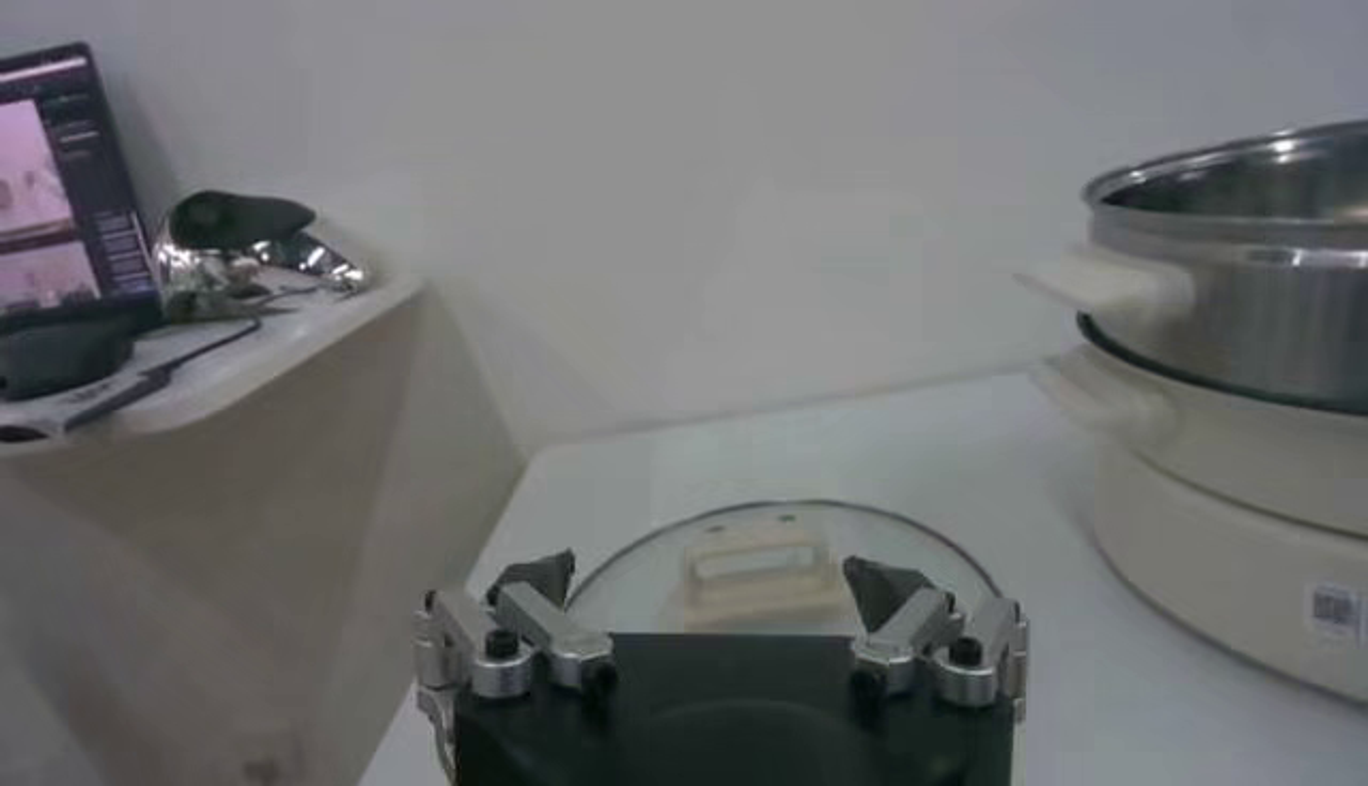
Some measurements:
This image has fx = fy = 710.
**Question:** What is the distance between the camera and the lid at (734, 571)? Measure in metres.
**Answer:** I'd say 0.418 metres.

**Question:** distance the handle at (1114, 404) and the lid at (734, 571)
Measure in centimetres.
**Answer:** I'd say 22.1 centimetres.

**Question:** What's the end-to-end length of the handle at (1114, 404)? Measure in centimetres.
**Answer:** I make the handle at (1114, 404) about 7.7 centimetres.

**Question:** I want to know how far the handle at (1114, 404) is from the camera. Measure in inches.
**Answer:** Looks like 13.6 inches.

